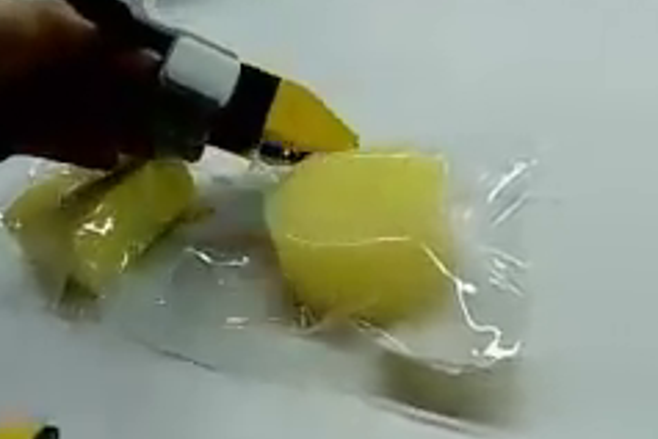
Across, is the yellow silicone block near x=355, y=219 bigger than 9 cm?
no
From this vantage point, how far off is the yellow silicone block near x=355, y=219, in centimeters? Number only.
22.2
